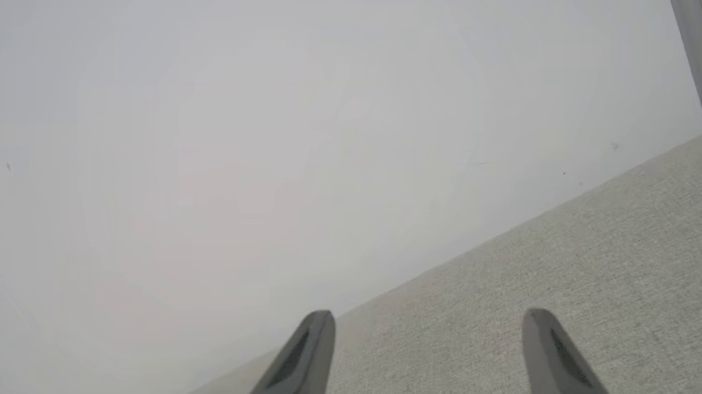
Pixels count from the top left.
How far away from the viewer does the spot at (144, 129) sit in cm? approximately 56.4 cm
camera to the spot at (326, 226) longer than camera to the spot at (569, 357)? yes
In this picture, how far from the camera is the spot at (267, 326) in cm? approximately 65.3 cm
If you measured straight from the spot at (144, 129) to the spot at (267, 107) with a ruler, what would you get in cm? approximately 14.4 cm
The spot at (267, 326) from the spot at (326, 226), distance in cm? approximately 18.2 cm
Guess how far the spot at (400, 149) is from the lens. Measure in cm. approximately 53.2 cm
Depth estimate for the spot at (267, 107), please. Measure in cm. approximately 53.4 cm
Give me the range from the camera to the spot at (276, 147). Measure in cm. approximately 55.0 cm
